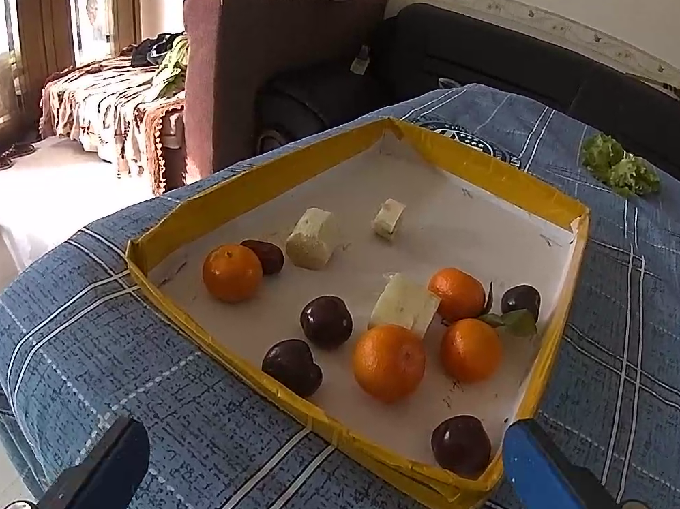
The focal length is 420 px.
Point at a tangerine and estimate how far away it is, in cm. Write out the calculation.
Pixel: (387, 358)
Endpoints: (371, 395), (405, 328)
Size in pixels = √((405 - 371)² + (395 - 328)²) = 75 px
True size ≈ 3.7 cm
Depth = focal length · true size / size in pixels = 420 · 3.7 / 75 = 20.7 cm
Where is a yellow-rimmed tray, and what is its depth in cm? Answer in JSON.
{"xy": [482, 216], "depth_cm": 35.4}
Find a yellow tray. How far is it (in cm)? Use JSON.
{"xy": [247, 195], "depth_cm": 29.3}
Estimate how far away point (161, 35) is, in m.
2.077
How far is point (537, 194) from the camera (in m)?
0.350
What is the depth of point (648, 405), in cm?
22.1
